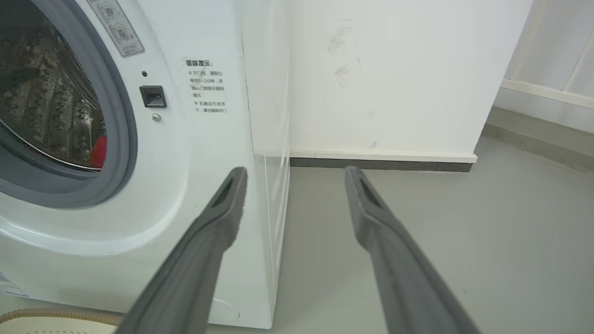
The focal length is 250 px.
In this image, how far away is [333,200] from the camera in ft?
2.743

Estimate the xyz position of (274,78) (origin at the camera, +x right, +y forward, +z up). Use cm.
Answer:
(-3.6, 38.7, 14.0)

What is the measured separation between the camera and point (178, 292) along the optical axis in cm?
6.1

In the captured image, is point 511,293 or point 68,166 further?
point 511,293

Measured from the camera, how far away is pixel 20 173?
35.3 cm

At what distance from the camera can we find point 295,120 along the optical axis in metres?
0.887

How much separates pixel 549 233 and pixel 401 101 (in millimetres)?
575

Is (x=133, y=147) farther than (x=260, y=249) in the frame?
No

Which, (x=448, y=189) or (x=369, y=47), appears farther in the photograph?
(x=448, y=189)

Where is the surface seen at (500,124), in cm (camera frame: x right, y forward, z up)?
(97.8, 118.7, 20.5)

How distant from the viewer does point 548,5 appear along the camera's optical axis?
3.246 feet

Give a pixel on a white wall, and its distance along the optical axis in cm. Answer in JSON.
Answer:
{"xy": [399, 72], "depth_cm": 77.0}

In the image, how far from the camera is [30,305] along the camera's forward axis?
0.515m

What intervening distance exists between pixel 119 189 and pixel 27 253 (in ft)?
0.866

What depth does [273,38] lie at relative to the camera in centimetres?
37.5

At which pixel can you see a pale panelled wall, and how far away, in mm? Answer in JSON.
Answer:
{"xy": [565, 48], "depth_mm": 1023}

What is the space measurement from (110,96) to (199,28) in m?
0.131

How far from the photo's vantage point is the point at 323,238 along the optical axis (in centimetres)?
70.7

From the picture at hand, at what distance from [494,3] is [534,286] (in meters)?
0.732
